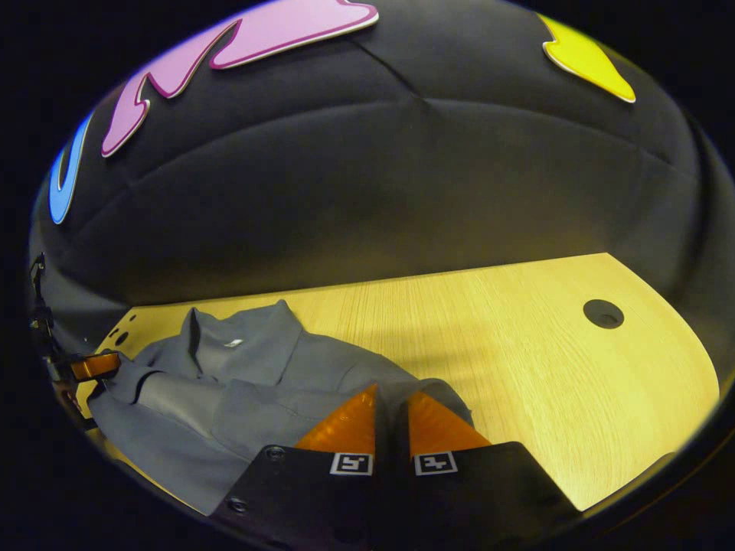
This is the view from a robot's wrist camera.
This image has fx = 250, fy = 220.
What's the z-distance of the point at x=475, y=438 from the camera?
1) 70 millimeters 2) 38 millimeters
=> 1
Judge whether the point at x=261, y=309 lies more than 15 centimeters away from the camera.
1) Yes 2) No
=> 1
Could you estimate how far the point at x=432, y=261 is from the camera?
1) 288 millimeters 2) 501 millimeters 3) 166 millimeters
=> 1
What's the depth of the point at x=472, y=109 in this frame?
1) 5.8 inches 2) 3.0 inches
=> 1
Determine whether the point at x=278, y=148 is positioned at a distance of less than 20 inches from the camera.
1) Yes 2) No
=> 1
